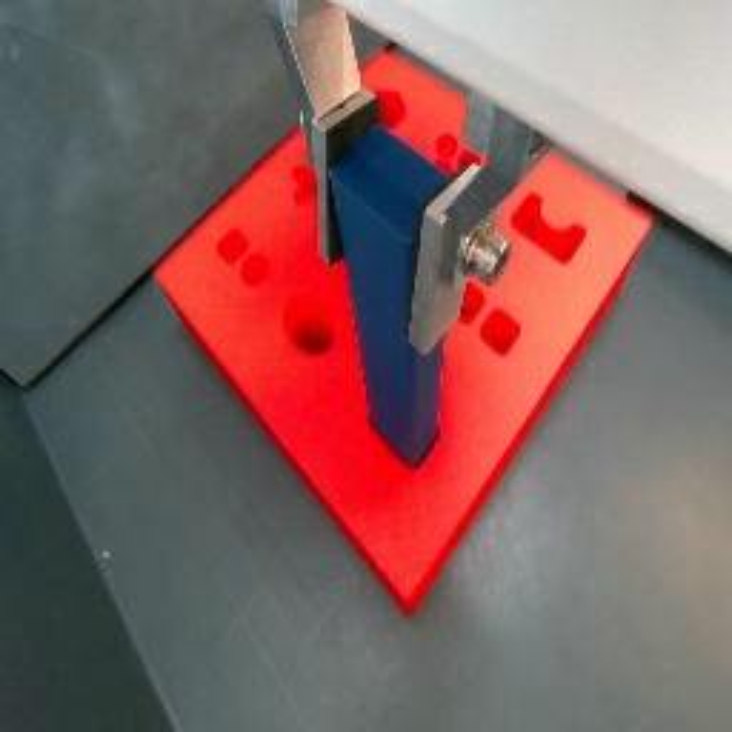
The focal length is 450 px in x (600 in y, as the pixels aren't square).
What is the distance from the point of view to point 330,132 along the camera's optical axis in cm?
13.0

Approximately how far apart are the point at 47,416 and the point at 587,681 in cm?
37.3

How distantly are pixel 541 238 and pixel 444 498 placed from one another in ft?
0.503

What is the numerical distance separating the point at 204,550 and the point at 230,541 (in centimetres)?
1.6

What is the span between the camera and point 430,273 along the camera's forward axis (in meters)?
0.121

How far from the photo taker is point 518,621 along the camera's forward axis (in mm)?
242

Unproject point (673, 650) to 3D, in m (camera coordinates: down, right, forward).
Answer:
(0.109, 0.163, 0.229)

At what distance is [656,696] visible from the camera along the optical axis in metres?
0.222

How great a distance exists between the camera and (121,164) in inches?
13.53

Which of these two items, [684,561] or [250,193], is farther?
[250,193]

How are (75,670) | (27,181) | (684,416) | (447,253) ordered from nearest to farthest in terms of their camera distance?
(447,253)
(75,670)
(684,416)
(27,181)

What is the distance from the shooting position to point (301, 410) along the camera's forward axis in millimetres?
250

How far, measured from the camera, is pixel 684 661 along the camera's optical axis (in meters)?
0.227

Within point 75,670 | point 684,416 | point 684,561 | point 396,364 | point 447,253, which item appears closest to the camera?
point 447,253

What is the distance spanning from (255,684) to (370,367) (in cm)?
15.3

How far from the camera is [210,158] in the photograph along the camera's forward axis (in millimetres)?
372

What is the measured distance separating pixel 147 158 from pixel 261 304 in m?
0.158

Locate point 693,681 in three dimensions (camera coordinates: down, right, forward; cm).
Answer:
(11.8, 16.9, 22.3)

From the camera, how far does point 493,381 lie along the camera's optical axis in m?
0.243

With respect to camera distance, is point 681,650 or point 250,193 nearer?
point 681,650

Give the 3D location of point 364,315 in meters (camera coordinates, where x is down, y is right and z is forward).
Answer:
(-0.015, 0.003, 0.168)

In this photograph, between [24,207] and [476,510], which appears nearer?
[476,510]

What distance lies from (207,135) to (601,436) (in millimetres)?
340
